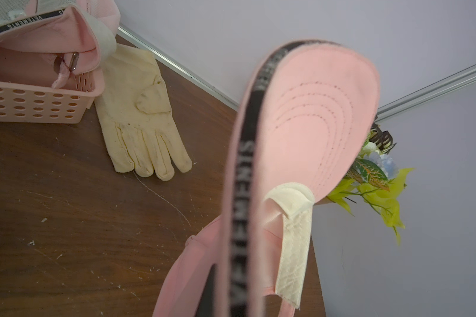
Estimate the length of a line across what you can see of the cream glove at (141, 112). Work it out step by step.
Real span ≈ 13.0 cm
Edge pixels: (101, 126), (169, 103)
Span in the image = √((169 - 101)² + (126 - 103)²) = 72 px
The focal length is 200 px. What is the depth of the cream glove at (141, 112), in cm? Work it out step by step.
Depth = focal length × real span / span in the image = 200 × 13.0 / 72 = 36.1 cm
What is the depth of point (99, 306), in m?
0.232
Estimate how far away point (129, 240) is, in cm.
27.6
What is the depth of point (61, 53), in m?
0.243
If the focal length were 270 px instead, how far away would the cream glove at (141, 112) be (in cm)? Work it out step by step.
Depth = focal length × real span / span in the image = 270 × 13.0 / 72 = 48.8 cm
